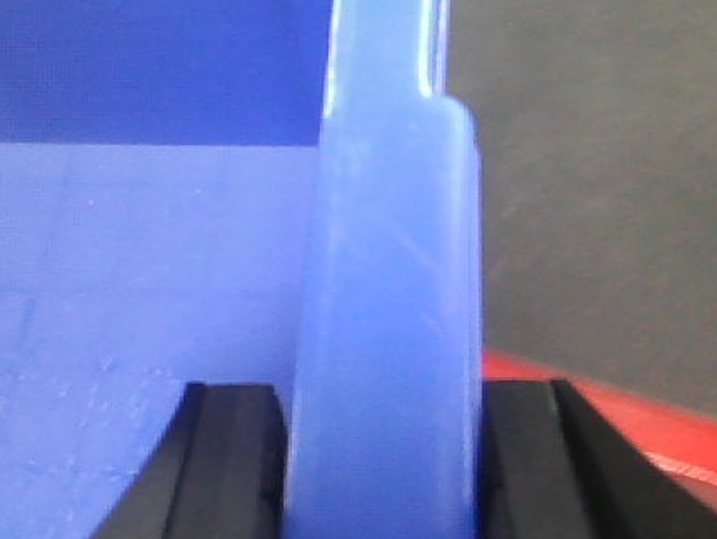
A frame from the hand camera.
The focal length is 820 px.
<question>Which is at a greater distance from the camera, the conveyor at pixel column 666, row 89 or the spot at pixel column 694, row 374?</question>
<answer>That's the conveyor at pixel column 666, row 89.</answer>
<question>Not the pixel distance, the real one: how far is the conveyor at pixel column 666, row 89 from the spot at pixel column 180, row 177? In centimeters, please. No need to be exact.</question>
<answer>I get 30 cm.</answer>
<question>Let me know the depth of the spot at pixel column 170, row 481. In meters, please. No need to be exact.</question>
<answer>0.09 m from the camera.</answer>
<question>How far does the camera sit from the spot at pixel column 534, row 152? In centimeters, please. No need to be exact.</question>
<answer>The spot at pixel column 534, row 152 sits about 46 cm away.</answer>
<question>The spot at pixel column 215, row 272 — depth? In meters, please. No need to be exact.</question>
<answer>That's 0.30 m.</answer>
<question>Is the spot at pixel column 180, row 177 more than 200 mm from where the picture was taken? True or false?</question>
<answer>True</answer>
